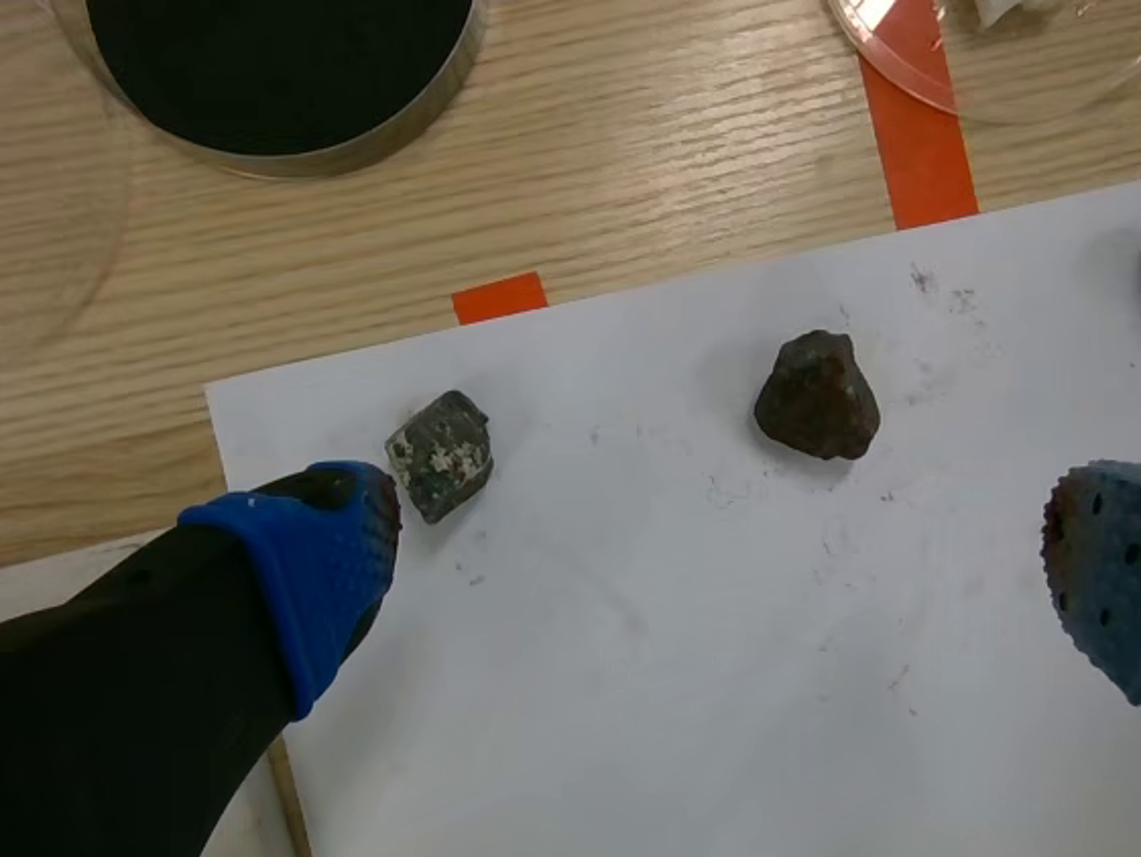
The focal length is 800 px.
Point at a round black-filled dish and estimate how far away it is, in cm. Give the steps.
Position in the image: (238, 76)
Edges: (118, 85), (458, 85)
Span in the image = 458 - 118 = 340 px
Actual span ≈ 7.2 cm
Depth = focal length · actual span / span in the image = 800 · 7.2 / 340 = 16.9 cm
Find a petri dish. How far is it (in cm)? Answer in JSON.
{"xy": [1040, 66], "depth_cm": 18.5}
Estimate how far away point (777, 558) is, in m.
0.18
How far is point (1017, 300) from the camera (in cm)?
18.4
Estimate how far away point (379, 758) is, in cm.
17.6
